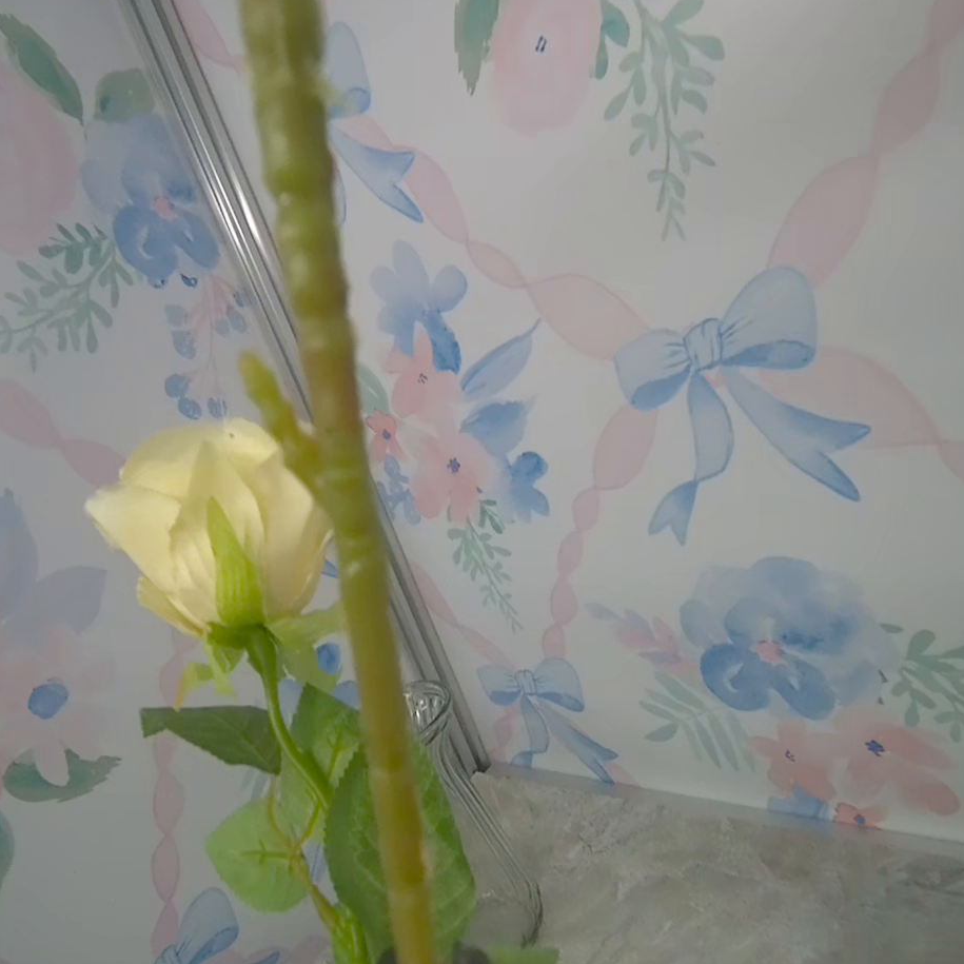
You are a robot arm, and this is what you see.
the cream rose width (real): 2.0in
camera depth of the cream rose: 7.7in
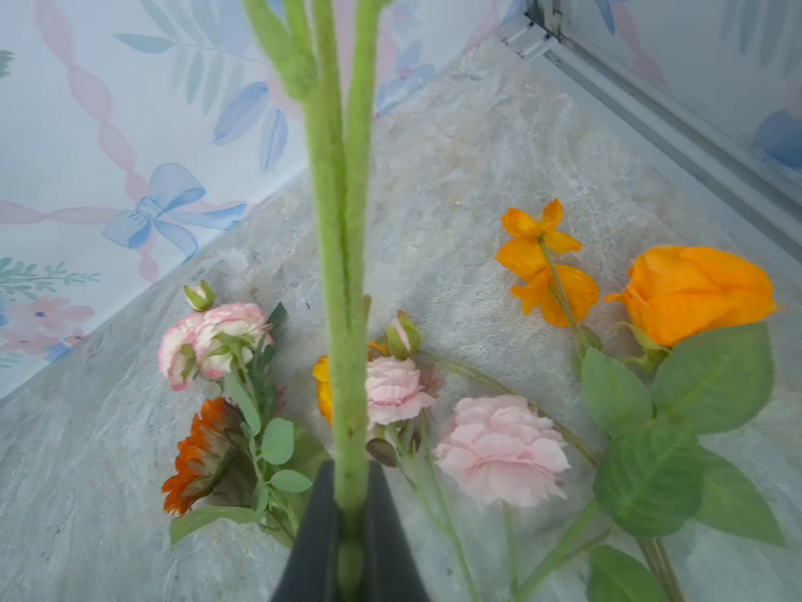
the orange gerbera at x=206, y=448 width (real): 1.7in
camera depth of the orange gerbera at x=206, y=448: 12.1in
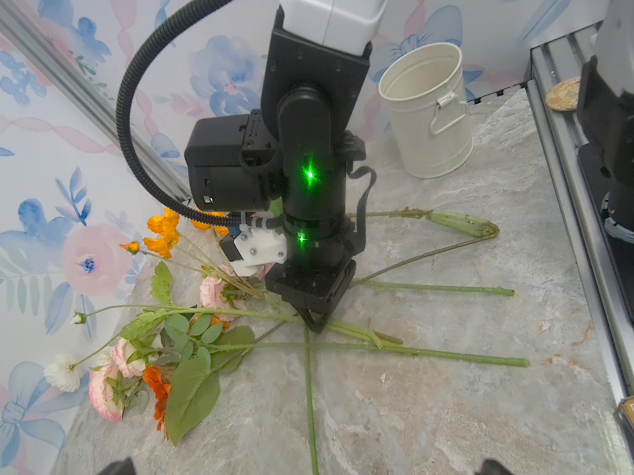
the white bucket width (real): 3.3in
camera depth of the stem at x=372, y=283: 16.8in
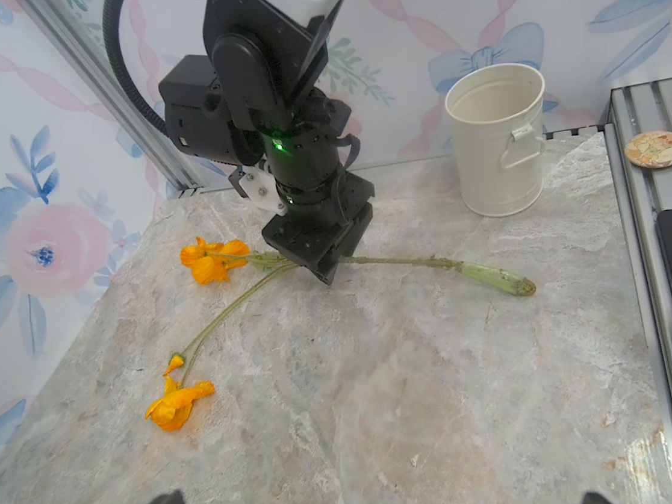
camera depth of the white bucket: 17.0in
